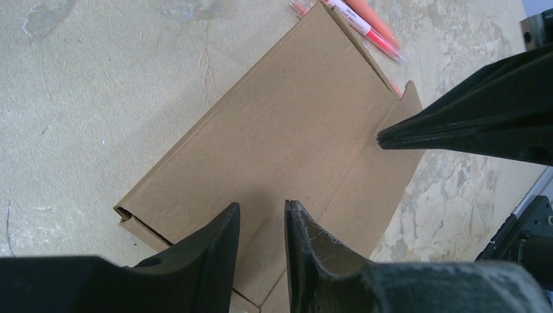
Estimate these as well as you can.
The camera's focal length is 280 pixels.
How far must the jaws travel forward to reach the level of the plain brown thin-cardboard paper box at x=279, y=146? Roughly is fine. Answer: 3 cm
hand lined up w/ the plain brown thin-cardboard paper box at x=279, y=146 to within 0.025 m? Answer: yes
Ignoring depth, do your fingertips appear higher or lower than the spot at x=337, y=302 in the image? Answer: higher
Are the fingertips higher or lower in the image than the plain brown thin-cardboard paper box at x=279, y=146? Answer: lower
